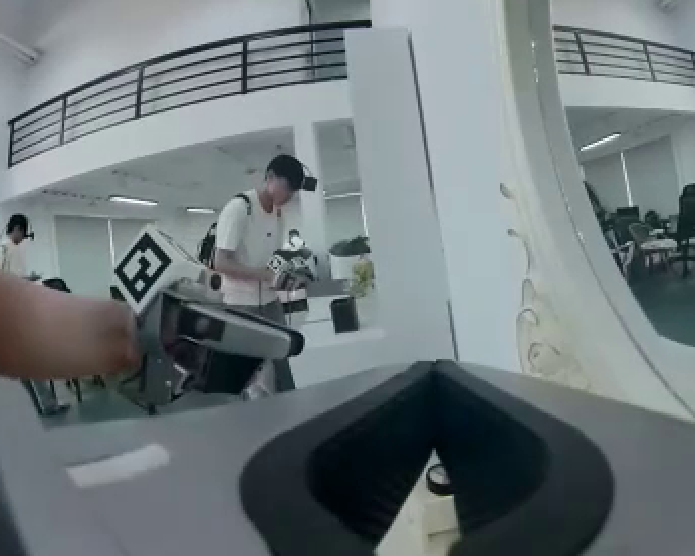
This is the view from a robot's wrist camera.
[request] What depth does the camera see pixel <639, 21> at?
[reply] 1873 millimeters
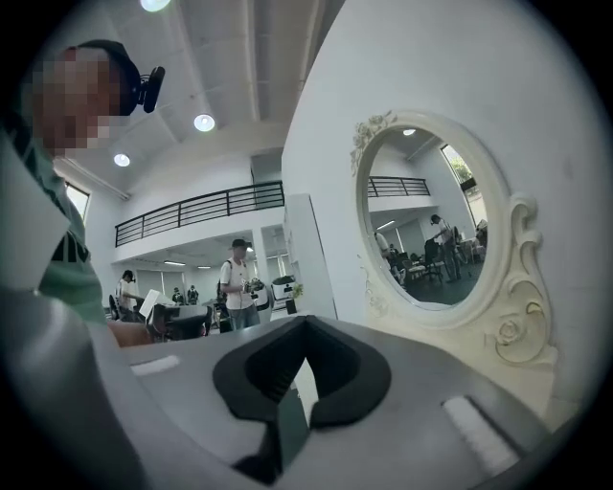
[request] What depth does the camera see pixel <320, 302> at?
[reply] 1206 millimeters
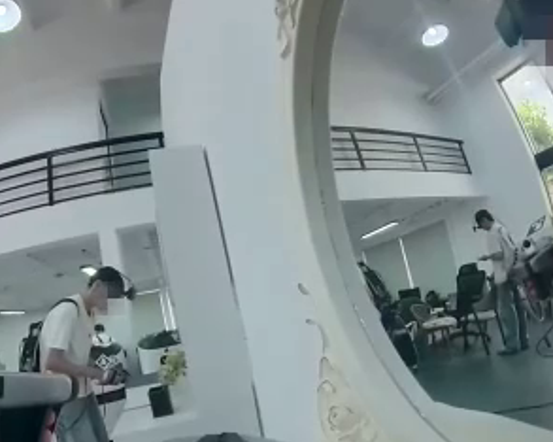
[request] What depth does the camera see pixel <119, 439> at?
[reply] 734 millimeters
